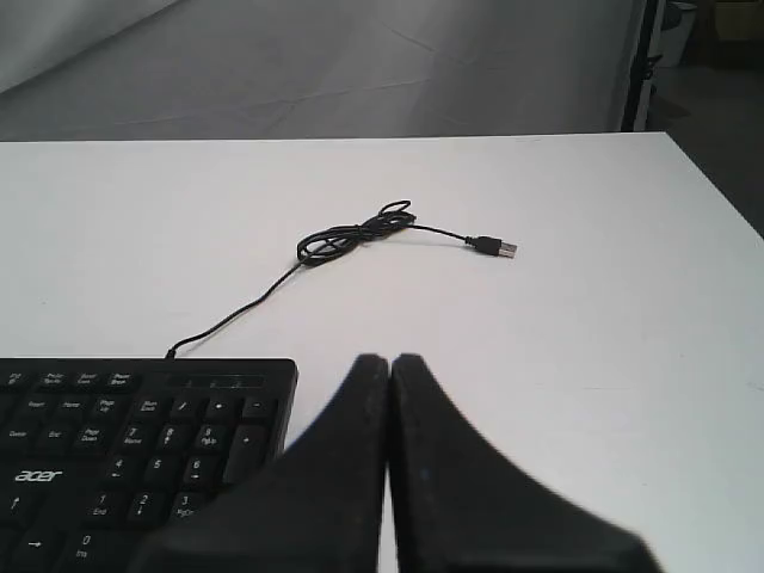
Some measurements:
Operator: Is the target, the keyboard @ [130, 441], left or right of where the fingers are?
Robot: Left
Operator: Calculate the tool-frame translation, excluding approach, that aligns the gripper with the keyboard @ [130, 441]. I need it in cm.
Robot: Left 12.6 cm; down 11.5 cm
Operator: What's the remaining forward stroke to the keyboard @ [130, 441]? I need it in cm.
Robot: 15.0 cm
